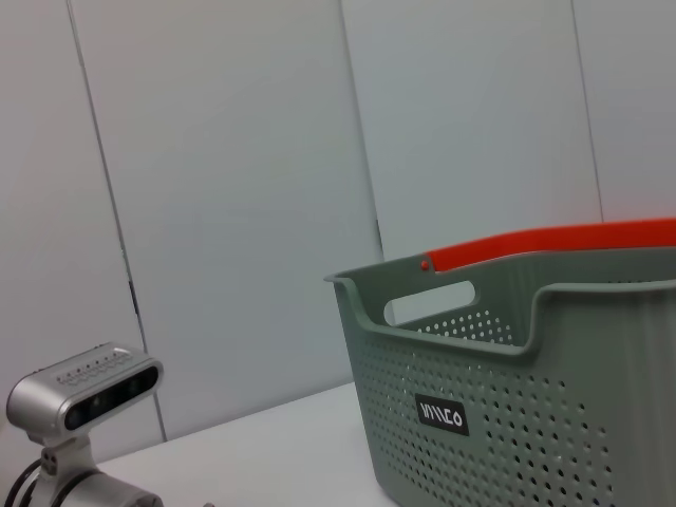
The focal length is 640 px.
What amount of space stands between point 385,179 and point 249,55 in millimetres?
257

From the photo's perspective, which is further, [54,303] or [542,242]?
[54,303]

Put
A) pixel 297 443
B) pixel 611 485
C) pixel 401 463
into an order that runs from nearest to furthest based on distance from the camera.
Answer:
pixel 611 485 → pixel 401 463 → pixel 297 443

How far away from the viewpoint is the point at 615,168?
0.60m

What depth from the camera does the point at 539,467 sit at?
14.22 inches

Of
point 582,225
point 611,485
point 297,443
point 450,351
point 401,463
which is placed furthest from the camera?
point 297,443

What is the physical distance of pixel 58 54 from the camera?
81.4cm

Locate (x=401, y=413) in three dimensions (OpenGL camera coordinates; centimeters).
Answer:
(4.4, -12.1, -49.1)

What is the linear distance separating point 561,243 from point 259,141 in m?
0.46

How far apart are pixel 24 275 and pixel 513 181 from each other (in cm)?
60.3

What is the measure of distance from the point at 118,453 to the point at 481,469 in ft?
1.96

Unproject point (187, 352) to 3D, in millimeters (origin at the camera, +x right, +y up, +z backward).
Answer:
(-216, -133, -879)

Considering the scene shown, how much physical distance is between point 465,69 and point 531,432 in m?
0.50

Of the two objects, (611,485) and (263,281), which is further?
(263,281)

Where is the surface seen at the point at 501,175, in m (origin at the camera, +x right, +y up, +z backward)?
(0.177, 0.090, -0.728)

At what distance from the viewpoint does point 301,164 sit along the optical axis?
93.0 cm

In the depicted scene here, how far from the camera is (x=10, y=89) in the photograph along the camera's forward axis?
2.603 ft

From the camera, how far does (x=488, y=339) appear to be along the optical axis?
0.66m

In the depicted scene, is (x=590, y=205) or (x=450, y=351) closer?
(x=450, y=351)

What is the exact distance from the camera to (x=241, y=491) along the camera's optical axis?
2.114 ft

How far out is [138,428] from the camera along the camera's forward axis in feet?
2.82

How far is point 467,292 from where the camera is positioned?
86.9 centimetres

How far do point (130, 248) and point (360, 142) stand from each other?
365 mm
